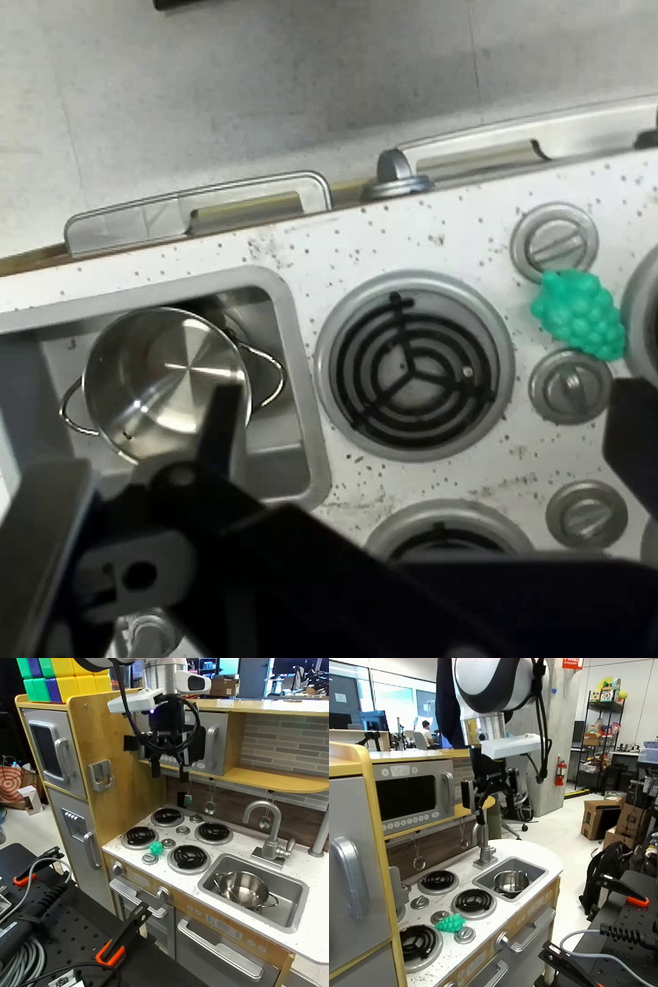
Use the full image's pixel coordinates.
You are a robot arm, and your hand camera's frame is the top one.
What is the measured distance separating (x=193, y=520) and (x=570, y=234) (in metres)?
0.371

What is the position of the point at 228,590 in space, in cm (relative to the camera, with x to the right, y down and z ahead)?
(-1.4, 3.7, 9.5)

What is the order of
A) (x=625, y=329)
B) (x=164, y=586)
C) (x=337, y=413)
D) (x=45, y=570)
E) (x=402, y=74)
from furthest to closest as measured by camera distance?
(x=402, y=74)
(x=337, y=413)
(x=625, y=329)
(x=164, y=586)
(x=45, y=570)

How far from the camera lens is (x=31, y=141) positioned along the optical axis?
993 mm

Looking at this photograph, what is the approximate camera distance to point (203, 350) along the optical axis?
489 mm

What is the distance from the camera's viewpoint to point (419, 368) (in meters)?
0.458

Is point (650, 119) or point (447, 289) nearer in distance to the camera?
point (447, 289)

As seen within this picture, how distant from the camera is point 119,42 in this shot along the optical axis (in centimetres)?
95.2

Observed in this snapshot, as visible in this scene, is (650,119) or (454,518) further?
(650,119)

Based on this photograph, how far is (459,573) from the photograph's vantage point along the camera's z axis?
0.308ft

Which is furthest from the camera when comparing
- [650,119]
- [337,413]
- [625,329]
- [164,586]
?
[650,119]

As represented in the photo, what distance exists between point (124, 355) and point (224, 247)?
0.121 meters

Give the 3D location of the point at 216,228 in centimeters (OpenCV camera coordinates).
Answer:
(-9.3, -8.3, 55.4)

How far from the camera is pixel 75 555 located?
3.76 inches

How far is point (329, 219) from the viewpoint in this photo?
1.443 feet

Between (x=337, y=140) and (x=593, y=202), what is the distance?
1.943 ft

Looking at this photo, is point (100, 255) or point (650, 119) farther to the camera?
point (650, 119)

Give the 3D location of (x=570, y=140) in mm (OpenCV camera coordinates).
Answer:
(190, -149, 535)

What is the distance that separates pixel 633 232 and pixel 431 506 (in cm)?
23.0

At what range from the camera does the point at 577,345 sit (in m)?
0.419

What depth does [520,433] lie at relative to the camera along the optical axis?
46.0cm

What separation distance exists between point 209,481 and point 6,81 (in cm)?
105.0
